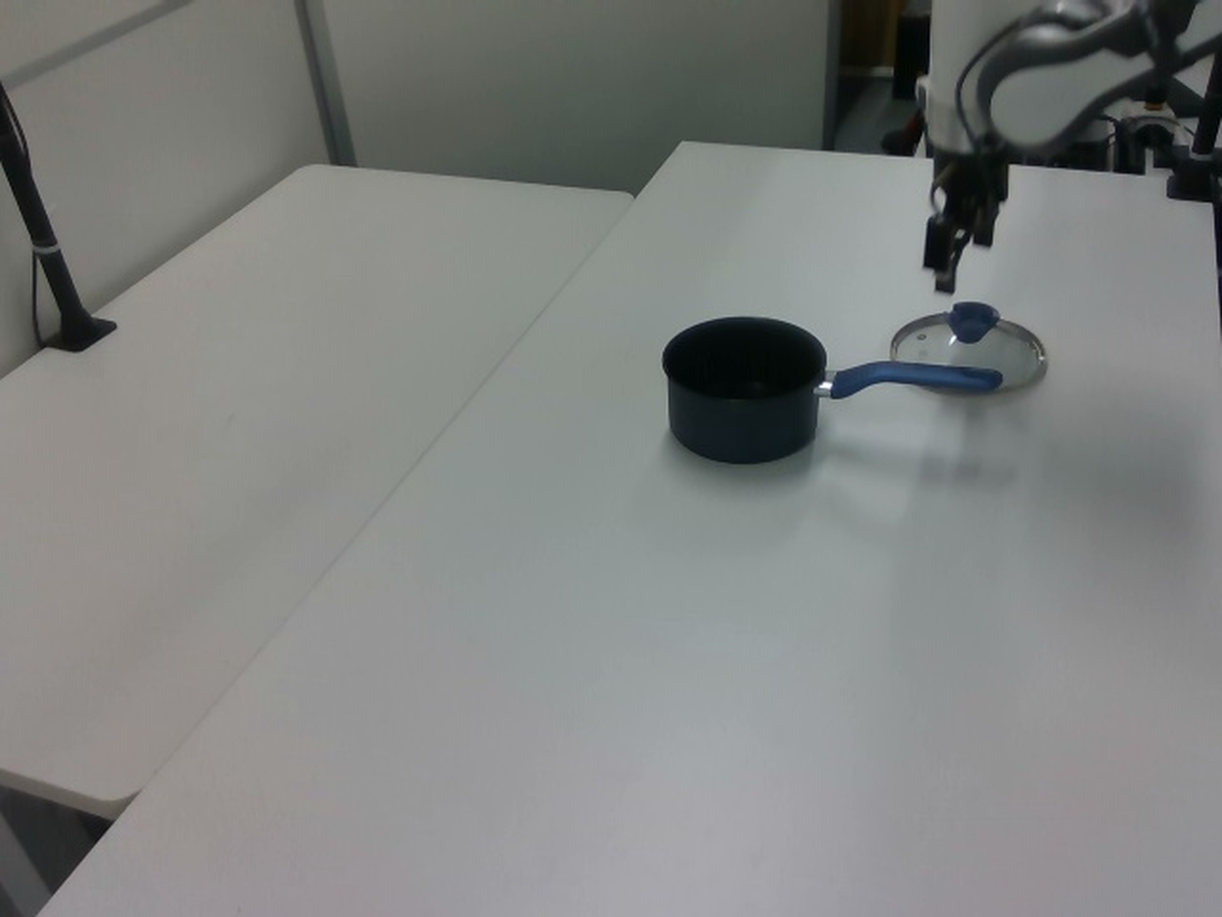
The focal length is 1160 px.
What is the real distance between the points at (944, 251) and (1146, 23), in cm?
32.5
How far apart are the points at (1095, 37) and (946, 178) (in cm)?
25.6
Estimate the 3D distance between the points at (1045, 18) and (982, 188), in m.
0.197
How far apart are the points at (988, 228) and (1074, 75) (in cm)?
34.2
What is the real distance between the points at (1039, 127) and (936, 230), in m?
0.212
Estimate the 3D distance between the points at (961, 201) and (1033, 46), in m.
0.227
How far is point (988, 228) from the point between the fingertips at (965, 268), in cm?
5.1
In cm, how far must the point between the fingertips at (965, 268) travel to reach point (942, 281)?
6.0
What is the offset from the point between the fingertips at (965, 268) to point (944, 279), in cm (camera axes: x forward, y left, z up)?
-4.5, 3.6, -2.0
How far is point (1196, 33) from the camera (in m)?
0.901
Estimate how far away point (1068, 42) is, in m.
0.964
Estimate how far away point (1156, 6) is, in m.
0.907
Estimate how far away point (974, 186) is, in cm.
117.7
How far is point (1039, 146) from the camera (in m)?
1.011
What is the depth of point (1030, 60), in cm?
97.5
